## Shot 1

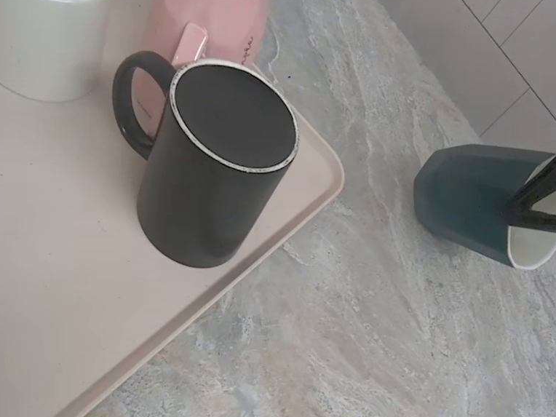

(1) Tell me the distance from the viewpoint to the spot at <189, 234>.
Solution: 30.8 centimetres
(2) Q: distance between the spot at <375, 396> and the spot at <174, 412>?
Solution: 15.1 centimetres
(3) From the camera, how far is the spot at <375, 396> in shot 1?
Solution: 34.3 centimetres
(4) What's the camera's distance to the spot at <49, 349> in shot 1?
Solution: 26.3 centimetres
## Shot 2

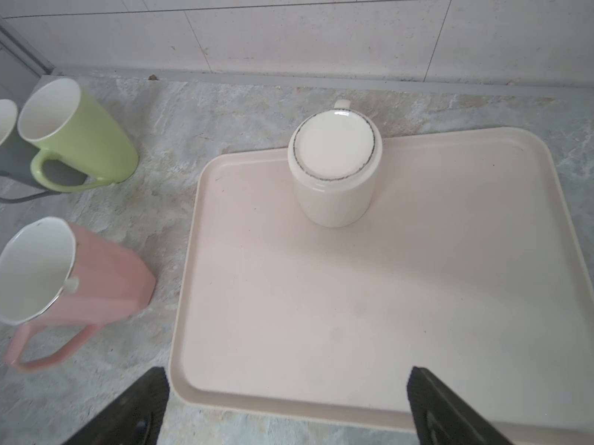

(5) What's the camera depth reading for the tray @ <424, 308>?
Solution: 24.6 centimetres
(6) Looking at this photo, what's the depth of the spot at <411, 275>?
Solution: 25.9 centimetres
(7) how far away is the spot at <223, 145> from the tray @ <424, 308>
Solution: 32.4 centimetres
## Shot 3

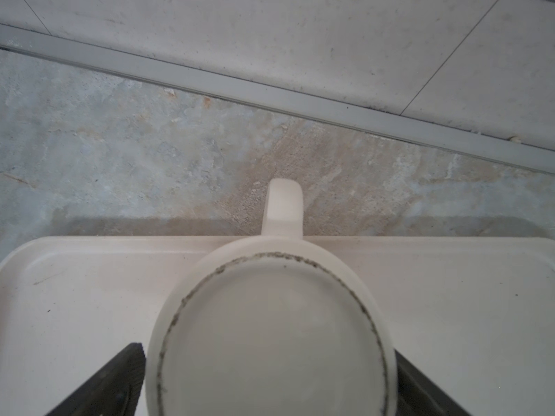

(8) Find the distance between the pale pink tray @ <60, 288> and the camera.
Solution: 14.6 centimetres
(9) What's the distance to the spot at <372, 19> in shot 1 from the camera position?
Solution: 63.6 centimetres
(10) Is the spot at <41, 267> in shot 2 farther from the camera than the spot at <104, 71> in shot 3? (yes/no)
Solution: Yes
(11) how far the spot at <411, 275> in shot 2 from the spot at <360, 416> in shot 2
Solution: 13.4 centimetres
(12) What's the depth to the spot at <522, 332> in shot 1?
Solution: 45.0 centimetres
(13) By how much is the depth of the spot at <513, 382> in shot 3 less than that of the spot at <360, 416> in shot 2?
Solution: 5.8 centimetres
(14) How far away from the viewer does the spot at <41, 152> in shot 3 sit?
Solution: 17.3 centimetres
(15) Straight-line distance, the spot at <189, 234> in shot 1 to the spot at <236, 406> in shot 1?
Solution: 10.6 centimetres
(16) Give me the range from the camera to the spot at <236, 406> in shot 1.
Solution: 29.3 centimetres
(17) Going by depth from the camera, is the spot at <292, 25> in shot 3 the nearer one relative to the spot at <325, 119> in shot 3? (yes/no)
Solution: Yes
